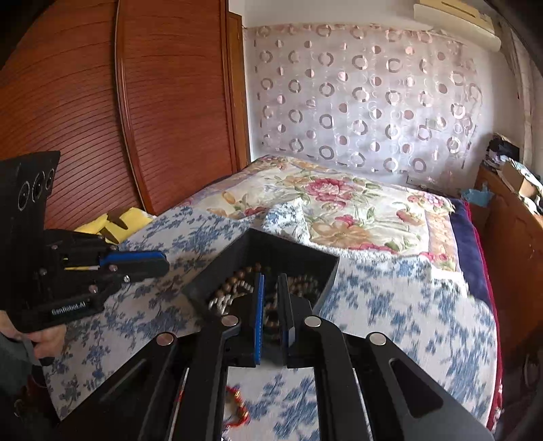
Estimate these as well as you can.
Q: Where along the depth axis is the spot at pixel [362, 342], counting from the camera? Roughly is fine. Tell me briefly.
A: 7 cm from the camera.
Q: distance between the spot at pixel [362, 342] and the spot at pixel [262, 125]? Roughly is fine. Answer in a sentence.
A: The distance is about 236 cm.
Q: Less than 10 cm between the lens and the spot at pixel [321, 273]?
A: No
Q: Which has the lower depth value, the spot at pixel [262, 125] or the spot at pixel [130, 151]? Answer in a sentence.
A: The spot at pixel [130, 151] is the nearer one.
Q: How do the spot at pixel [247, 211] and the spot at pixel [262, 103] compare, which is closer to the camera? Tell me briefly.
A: The spot at pixel [247, 211], I think.
